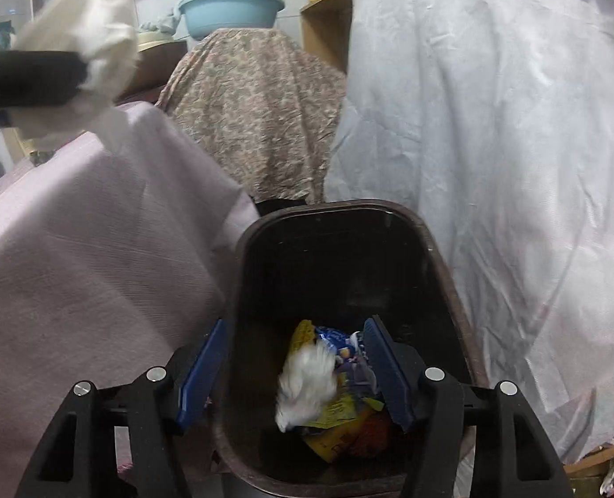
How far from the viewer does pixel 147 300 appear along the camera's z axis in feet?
0.568

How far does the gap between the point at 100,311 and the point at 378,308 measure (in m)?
0.371

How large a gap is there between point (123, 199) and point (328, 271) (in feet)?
0.913

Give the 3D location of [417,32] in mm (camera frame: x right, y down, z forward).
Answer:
(156, -297, 261)

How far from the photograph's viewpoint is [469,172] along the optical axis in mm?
236

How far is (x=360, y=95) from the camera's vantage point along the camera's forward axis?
1.468 ft

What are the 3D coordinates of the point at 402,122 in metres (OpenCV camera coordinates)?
(0.151, -0.196, 0.374)

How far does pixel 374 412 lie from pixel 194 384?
1.187ft

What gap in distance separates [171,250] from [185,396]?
17.6 centimetres

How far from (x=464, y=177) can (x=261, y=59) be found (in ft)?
2.048

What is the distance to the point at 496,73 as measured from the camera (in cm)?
16.1

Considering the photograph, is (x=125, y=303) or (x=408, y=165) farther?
(x=408, y=165)

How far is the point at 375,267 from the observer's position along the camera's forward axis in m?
0.358

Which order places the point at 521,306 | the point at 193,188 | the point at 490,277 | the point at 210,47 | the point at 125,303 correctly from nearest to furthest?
the point at 125,303 → the point at 521,306 → the point at 490,277 → the point at 193,188 → the point at 210,47

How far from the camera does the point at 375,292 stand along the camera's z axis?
0.387 meters

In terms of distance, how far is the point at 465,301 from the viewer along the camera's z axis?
26.7cm

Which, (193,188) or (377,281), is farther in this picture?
(377,281)

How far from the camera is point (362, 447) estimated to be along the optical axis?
31.0cm

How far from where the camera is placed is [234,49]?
22.10 inches

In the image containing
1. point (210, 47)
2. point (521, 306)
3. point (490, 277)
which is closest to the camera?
point (521, 306)

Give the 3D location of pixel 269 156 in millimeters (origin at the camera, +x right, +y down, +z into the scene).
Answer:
(-107, -272, 760)

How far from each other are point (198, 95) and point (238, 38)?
193 millimetres
